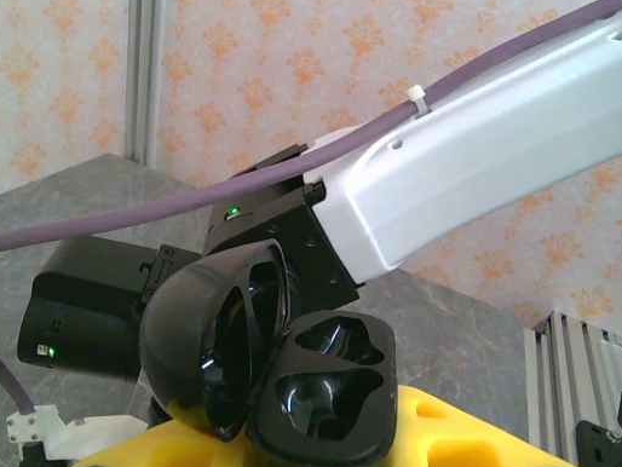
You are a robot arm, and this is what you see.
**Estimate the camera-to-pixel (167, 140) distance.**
831 mm.

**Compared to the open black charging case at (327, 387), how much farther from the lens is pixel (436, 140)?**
119 mm.

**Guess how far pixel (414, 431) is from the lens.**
70 mm.

